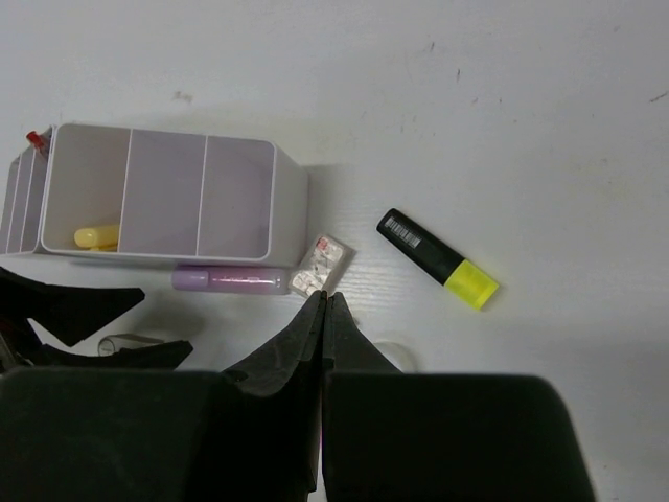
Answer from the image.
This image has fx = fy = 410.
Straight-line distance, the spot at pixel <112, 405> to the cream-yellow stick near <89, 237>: 31 cm.
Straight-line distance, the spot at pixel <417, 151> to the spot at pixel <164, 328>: 30 cm.
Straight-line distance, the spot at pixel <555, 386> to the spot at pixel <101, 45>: 59 cm.
